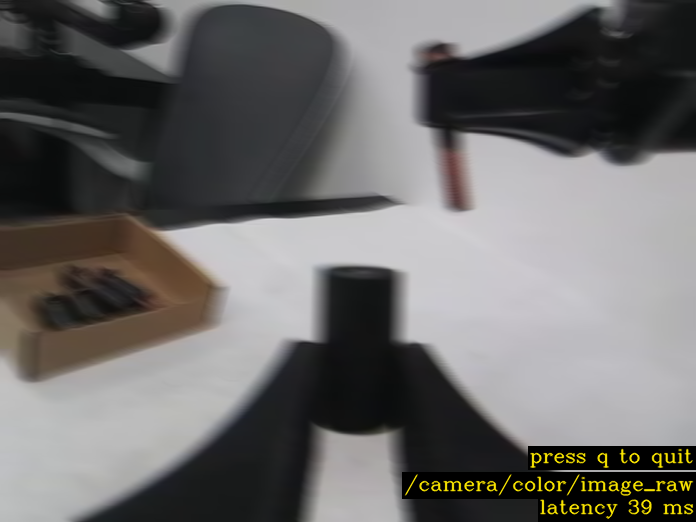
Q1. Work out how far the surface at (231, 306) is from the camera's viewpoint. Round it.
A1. roughly 20 inches

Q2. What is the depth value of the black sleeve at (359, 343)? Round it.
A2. roughly 4 inches

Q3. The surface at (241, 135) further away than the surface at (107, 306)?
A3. yes

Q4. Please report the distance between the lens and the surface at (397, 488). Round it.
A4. roughly 14 inches

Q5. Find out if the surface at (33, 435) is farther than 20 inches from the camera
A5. no

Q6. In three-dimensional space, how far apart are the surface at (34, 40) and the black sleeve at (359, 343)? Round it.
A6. roughly 53 inches

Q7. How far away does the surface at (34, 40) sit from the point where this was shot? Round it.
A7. roughly 46 inches

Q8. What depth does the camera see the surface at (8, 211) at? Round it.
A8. roughly 76 inches

